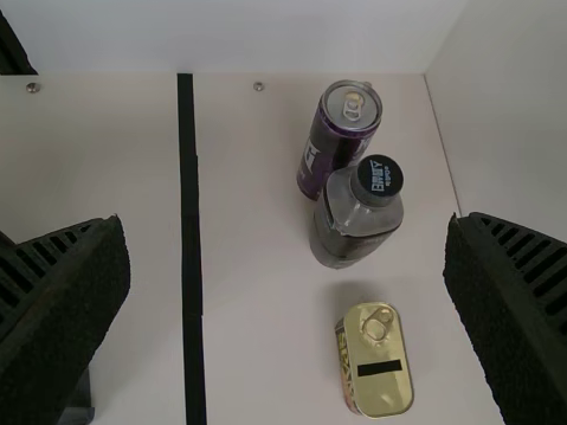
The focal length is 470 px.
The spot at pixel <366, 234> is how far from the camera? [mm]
Somewhere near 392 mm.
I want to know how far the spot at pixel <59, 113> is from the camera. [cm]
I'd estimate 53.7 cm.
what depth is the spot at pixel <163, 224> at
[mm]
Close to 501 mm.
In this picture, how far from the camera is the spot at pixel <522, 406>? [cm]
The spot at pixel <522, 406> sits about 7.0 cm away.
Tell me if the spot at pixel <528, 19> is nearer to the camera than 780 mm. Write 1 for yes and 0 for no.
1
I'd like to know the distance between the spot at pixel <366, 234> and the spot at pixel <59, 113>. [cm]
It's about 37.5 cm.
